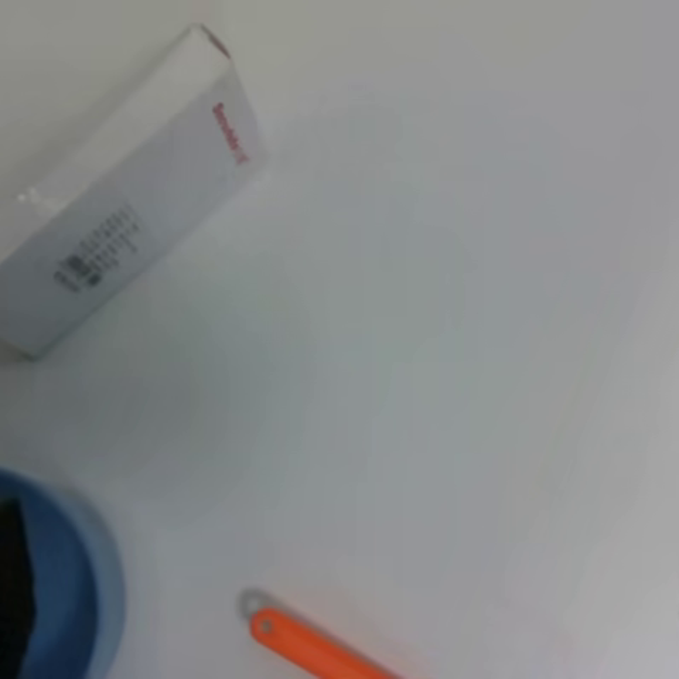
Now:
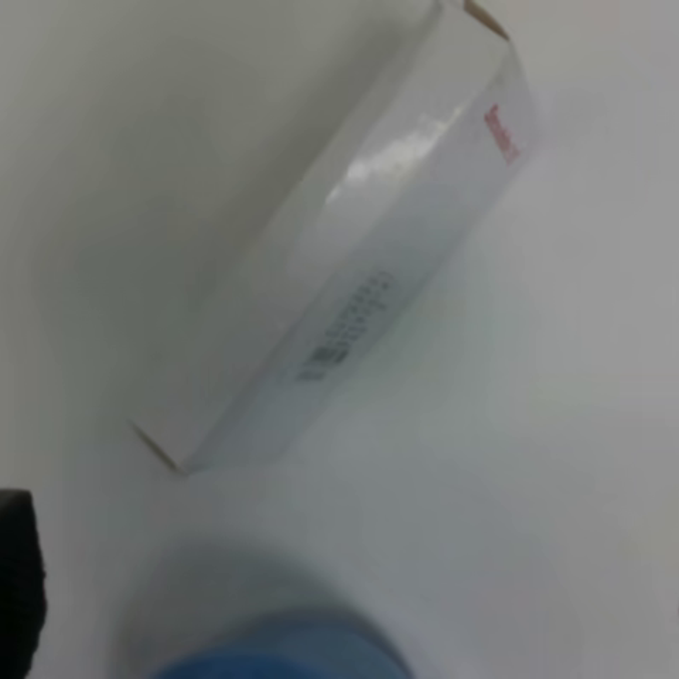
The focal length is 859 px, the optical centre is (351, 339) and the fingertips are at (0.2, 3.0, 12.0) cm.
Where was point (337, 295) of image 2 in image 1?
[91, 212]
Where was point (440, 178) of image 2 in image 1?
[177, 147]
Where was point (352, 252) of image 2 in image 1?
[108, 175]
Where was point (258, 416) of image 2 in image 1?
[21, 295]
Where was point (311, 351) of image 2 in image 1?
[67, 255]
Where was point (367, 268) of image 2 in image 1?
[117, 198]
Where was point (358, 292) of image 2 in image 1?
[111, 218]
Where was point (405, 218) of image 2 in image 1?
[149, 167]
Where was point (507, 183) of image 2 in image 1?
[237, 183]
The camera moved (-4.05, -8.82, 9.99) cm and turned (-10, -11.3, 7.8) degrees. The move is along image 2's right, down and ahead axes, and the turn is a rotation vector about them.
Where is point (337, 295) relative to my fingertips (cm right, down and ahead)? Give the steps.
In image 1: (91, 212)
Lens distortion: small
Corrected for the turn = (91, 212) rotated by (10, 11.3, -7.8) degrees = (237, 87)
Shift in y = 87 - 295 = -208 px
Pixels from centre = 87 - 339 = -252 px
Depth = (focal length * move down - pixels from centre * move ahead) / shift = (859 * (-8.82) - (-252) * 9.99) / (-208) = (-7576.38 - (-2517.48)) / (-208) = -5058.9 / (-208) = 24.3 cm
Right of the camera = (x - centre x) * depth / focal length = (337 - 351) * 24.3 / 859 = -0.4 cm
Down from the camera = (y - centre y) * depth / focal length = (295 - 339) * 24.3 / 859 = -1.2 cm
Offset = (right, down, depth) - fingertips = (-0.4, -1.2, 24.3) - (0.2, 3.0, 12.0) = (-0.6, -4.2, 12.3) cm
Between the fingers? no
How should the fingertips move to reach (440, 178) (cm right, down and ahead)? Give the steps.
In image 1: (177, 147)
Lens distortion: small
Corrected for the turn = (177, 147) rotated by (10, 11.3, -7.8) degrees = (309, 3)
Shift in y = 3 - 178 = -175 px
Pixels from centre = 3 - 339 = -336 px
Depth = (focal length * move down - pixels from centre * move ahead) / shift = (859 * (-8.82) - (-336) * 9.99) / (-175) = (-7576.38 - (-3356.64)) / (-175) = -4219.74 / (-175) = 24.1 cm
Right of the camera = (x - centre x) * depth / focal length = (440 - 351) * 24.1 / 859 = 2.5 cm
Down from the camera = (y - centre y) * depth / focal length = (178 - 339) * 24.1 / 859 = -4.5 cm
Offset = (right, down, depth) - fingertips = (2.5, -4.5, 24.1) - (0.2, 3.0, 12.0) = (2.3, -7.5, 12.1) cm
Between the fingers? no
